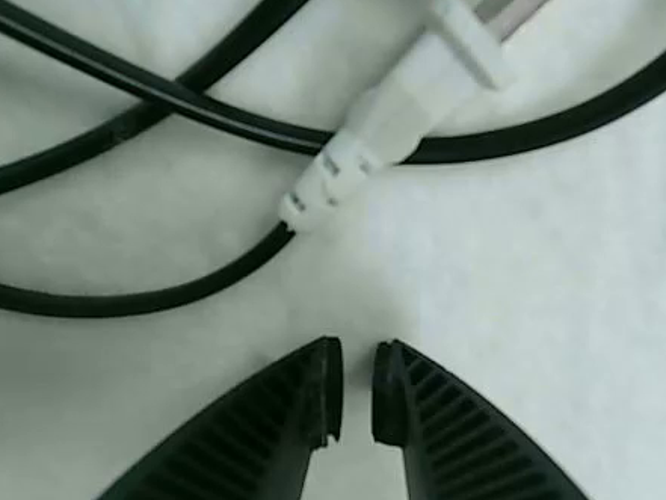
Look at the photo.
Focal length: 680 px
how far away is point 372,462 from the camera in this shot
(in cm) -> 12.5 cm
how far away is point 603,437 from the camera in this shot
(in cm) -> 12.1 cm
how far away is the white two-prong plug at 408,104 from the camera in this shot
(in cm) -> 8.9 cm
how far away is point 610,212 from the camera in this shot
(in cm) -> 11.1 cm
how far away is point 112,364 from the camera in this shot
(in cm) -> 12.4 cm
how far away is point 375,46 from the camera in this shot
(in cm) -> 10.6 cm
